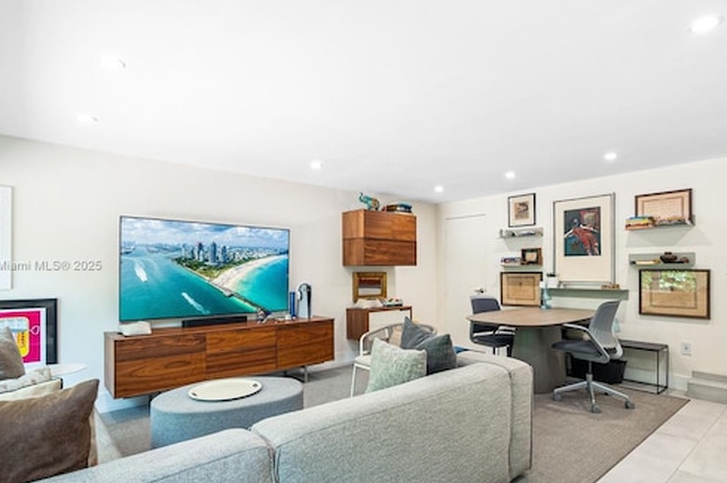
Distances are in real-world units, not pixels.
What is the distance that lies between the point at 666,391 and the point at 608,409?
3.49 ft

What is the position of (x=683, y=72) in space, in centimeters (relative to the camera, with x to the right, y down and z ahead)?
(181, -95, 224)

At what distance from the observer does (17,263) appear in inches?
135

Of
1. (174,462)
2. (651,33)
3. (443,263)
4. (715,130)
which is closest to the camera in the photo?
(174,462)

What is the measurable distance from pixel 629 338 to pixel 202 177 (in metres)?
5.03

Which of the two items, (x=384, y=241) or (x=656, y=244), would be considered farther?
(x=384, y=241)

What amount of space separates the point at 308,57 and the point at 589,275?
4174 millimetres

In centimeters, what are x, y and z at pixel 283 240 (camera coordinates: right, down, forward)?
(-92, 0, 478)

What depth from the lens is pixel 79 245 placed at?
3704mm

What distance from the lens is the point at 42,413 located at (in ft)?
3.58

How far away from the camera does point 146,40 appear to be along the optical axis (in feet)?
6.77

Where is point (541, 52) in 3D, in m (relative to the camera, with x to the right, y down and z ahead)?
(0.92, -0.96, 2.09)

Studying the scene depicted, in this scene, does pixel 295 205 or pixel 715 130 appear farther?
pixel 295 205

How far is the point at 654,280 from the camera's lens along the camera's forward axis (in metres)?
4.25

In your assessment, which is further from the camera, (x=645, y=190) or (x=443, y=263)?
(x=443, y=263)

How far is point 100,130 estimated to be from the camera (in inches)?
131

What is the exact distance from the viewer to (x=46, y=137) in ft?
11.5

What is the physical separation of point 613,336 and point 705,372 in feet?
4.13

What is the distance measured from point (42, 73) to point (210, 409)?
2092 mm

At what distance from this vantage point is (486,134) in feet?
10.9

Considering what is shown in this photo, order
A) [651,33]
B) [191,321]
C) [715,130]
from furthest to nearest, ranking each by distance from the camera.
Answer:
[191,321]
[715,130]
[651,33]

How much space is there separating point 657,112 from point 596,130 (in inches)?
17.1

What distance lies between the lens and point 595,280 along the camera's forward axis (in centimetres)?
466
